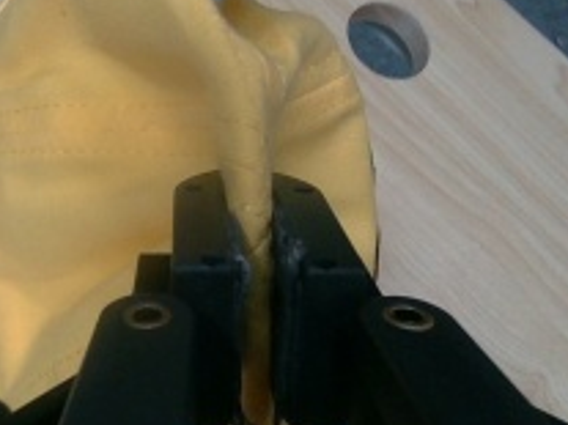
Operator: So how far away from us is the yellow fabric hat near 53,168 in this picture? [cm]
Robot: The yellow fabric hat near 53,168 lies at roughly 14.9 centimetres from the camera.
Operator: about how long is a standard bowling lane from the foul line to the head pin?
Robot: about 18 metres (60 feet)
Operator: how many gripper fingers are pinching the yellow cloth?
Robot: two fingers
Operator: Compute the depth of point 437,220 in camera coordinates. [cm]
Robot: Point 437,220 is at a depth of 32.1 centimetres.
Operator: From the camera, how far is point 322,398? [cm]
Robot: Point 322,398 has a depth from the camera of 8.3 centimetres.
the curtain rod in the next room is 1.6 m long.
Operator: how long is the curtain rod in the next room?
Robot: the curtain rod is 1.6 m long.
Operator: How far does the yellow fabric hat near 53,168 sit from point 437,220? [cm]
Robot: As the crow flies, point 437,220 to the yellow fabric hat near 53,168 is 22.0 centimetres.
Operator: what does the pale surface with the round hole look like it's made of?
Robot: it looks like it's made of wood, with a light grain.
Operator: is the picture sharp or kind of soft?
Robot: kind of soft and a bit blurry
